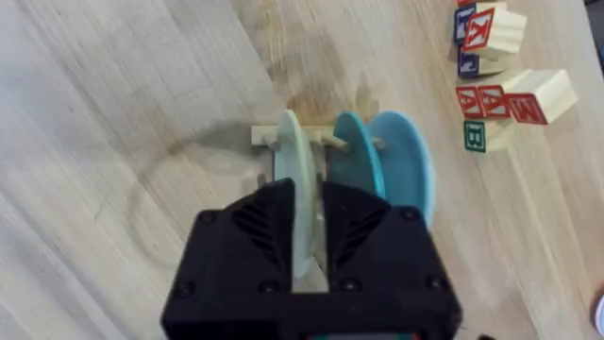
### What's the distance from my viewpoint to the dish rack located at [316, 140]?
about 293 millimeters

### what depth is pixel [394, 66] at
about 315 millimeters

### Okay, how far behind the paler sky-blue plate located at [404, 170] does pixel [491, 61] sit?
about 58 millimeters

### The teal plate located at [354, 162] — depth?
about 238 millimeters

